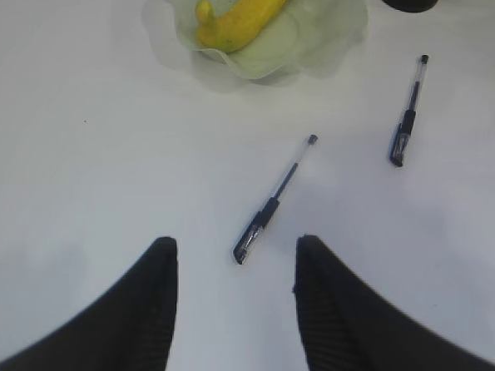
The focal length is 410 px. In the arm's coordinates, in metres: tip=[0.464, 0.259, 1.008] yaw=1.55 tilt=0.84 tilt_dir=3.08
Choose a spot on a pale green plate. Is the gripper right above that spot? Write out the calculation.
Pale green plate: at (325, 11)
Where the gripper would land: (218, 330)
Offset right in the picture: about 0.115 m
Offset up in the picture: about 0.341 m
Picture right, in the arm's axes = (cos(yaw), sin(yaw)) = (cos(1.55), sin(1.55)) = (0.021, 1.000)
Picture up, in the arm's axes = (-sin(yaw), cos(yaw)) = (-1.000, 0.021)
Move = offset right * picture right + offset up * picture up = 0.115 * (0.021, 1.000) + 0.341 * (-1.000, 0.021) = (-0.339, 0.122) m
Goal = tip + move = (0.464, 0.259) + (-0.339, 0.122) = (0.125, 0.381) m
Distance to move = sqrt((-0.339)^2 + 0.122^2) = 0.360 m
Lined up (within 0.02 m)? 0.360 >= 0.02, so no
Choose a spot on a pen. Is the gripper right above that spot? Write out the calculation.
Pen: at (257, 225)
Where the gripper would land: (218, 330)
Offset right in the picture: about 0.033 m
Offset up in the picture: about 0.086 m
Picture right, in the arm's axes = (cos(yaw), sin(yaw)) = (cos(1.55), sin(1.55)) = (0.021, 1.000)
Picture up, in the arm's axes = (-sin(yaw), cos(yaw)) = (-1.000, 0.021)
Move = offset right * picture right + offset up * picture up = 0.033 * (0.021, 1.000) + 0.086 * (-1.000, 0.021) = (-0.085, 0.035) m
Goal = tip + move = (0.464, 0.259) + (-0.085, 0.035) = (0.379, 0.294) m
Distance to move = sqrt((-0.085)^2 + 0.035^2) = 0.092 m
Lined up (within 0.02 m)? 0.092 >= 0.02, so no
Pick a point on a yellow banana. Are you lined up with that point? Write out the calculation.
Yellow banana: at (230, 32)
Where the gripper would land: (218, 330)
Offset right in the picture: about 0.004 m
Offset up in the picture: about 0.280 m
Picture right, in the arm's axes = (cos(yaw), sin(yaw)) = (cos(1.55), sin(1.55)) = (0.021, 1.000)
Picture up, in the arm's axes = (-sin(yaw), cos(yaw)) = (-1.000, 0.021)
Move = offset right * picture right + offset up * picture up = 0.004 * (0.021, 1.000) + 0.280 * (-1.000, 0.021) = (-0.280, 0.010) m
Goal = tip + move = (0.464, 0.259) + (-0.280, 0.010) = (0.184, 0.269) m
Distance to move = sqrt((-0.280)^2 + 0.010^2) = 0.280 m
Lined up (within 0.02 m)? 0.280 >= 0.02, so no
